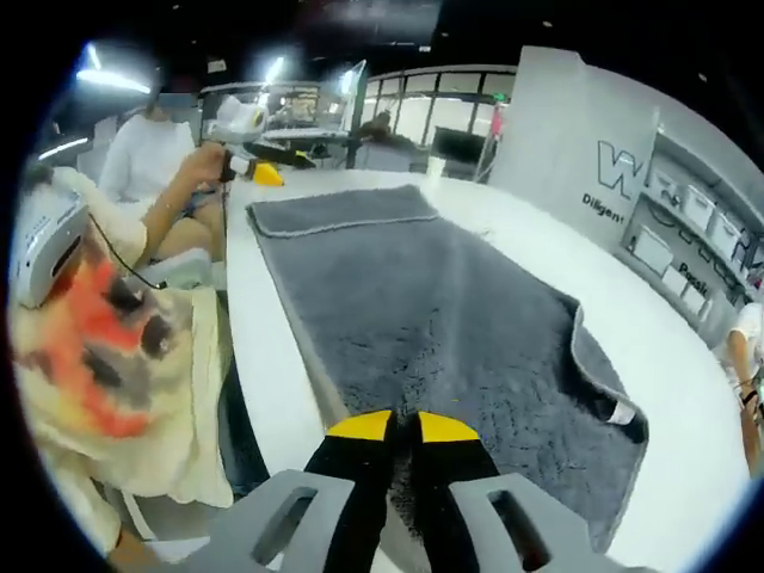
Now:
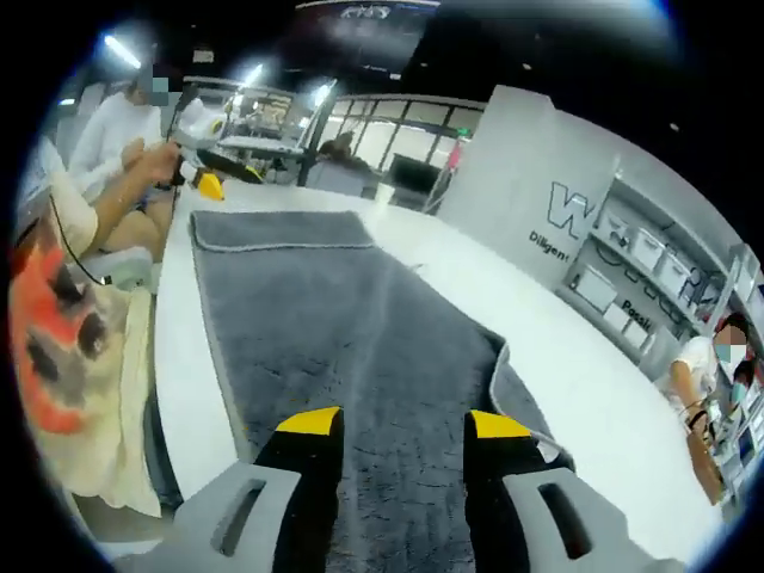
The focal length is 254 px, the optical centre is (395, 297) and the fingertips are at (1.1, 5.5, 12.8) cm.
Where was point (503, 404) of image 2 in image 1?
[584, 365]
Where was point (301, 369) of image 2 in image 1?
[392, 337]
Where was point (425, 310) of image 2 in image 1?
[498, 275]
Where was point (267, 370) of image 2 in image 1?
[354, 344]
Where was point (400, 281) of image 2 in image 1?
[470, 248]
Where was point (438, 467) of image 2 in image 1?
[530, 429]
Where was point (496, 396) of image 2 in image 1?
[577, 357]
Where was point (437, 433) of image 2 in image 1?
[526, 395]
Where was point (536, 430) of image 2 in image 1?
[613, 389]
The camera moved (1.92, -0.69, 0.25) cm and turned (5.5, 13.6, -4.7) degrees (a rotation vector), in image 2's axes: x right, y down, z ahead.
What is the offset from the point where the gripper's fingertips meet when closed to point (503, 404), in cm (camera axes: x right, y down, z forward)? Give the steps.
In image 1: (584, 365)
Lens distortion: too large to triangulate
Depth: about 22.2 cm
Right of the camera: about 10.9 cm
Down from the camera: about 10.8 cm
From the fingertips = (right, down, depth) - fingertips = (10.9, 10.8, 22.2) - (1.1, 5.5, 12.8) = (9.8, 5.3, 9.4) cm
Would closing now pinch that exact spot? no
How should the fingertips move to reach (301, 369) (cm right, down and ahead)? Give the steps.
In image 1: (392, 337)
Lens distortion: too large to triangulate
Depth: about 17.5 cm
Right of the camera: about -7.0 cm
Down from the camera: about 5.4 cm
From the fingertips = (right, down, depth) - fingertips = (-7.0, 5.4, 17.5) - (1.1, 5.5, 12.8) = (-8.1, -0.1, 4.7) cm
Would closing now pinch that exact spot? no
